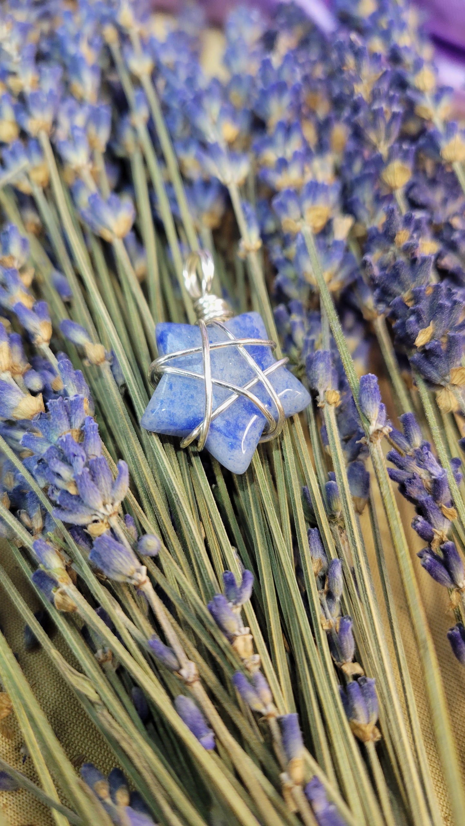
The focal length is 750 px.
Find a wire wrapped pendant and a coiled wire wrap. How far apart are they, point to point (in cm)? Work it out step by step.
Wire wrapped pendant: at (219, 377), depth: about 9.7 cm
Coiled wire wrap: at (208, 346), depth: about 9.6 cm
Difference across the image: about 0.4 cm
Depth difference = 9.7 - 9.6 = 0.1 cm
Distance = sqrt(difference across the image^2 + depth difference^2) = sqrt(0.4^2 + 0.1^2) = 0.4 cm
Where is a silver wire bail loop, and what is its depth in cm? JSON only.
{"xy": [203, 289], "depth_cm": 11.0}
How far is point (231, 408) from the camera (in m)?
0.096
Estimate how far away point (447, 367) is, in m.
0.100
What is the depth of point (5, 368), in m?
0.094
